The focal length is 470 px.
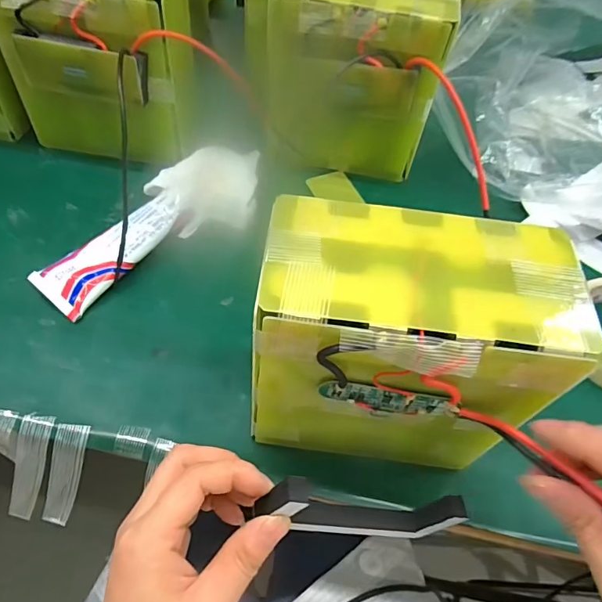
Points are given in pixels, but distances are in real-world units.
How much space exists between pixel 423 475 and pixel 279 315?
0.626ft

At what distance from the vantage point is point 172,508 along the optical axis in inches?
7.66

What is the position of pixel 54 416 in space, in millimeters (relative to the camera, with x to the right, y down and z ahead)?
(-163, 76, 296)

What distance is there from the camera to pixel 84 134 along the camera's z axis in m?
0.419

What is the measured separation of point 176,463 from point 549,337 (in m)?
0.172

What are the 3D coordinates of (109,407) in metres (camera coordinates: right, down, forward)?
(-0.129, 0.072, 0.304)

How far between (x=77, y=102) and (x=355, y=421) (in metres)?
0.349

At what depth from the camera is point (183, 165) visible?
0.412 metres

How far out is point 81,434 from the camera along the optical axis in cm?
29.0

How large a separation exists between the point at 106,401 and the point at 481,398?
0.234 m

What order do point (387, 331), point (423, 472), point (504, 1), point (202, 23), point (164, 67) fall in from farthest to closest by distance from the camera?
1. point (202, 23)
2. point (504, 1)
3. point (164, 67)
4. point (423, 472)
5. point (387, 331)

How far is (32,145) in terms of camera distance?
1.504ft

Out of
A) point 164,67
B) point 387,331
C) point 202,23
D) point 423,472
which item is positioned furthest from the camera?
point 202,23

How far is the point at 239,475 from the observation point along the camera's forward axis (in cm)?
20.8

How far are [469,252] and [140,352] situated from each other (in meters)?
0.234

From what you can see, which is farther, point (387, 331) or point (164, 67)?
point (164, 67)

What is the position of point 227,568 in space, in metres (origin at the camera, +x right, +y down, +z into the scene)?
(-0.032, 0.117, 0.196)

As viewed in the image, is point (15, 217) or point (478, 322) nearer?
point (478, 322)

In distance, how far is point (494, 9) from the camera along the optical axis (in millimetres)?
460

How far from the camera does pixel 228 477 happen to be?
0.676 ft

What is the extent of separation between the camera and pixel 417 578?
42.0 cm

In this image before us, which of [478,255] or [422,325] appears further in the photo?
[478,255]

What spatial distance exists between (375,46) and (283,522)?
1.107 ft
